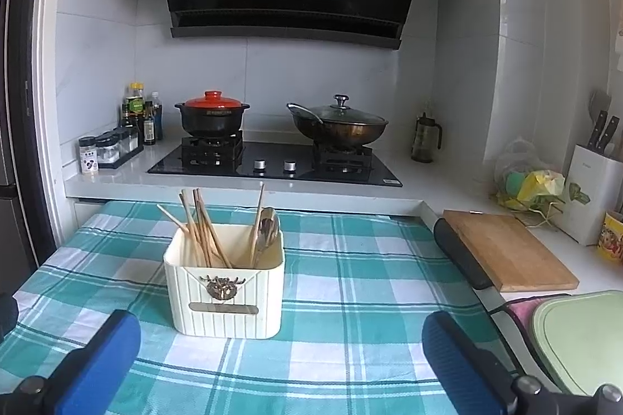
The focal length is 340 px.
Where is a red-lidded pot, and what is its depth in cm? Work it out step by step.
Pixel: (210, 115)
Edges: (183, 126), (243, 103)
Span in the image = √((243 - 183)² + (126 - 103)²) = 64 px
Physical span ≈ 21.5 cm
Depth = focal length · physical span / span in the image = 340 · 21.5 / 64 = 114.2 cm
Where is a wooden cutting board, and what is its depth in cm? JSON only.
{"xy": [513, 258], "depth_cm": 55.4}
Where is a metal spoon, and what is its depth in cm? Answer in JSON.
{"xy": [269, 226], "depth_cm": 52.7}
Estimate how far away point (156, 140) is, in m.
1.321
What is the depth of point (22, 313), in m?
0.449
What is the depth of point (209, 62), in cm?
128.8
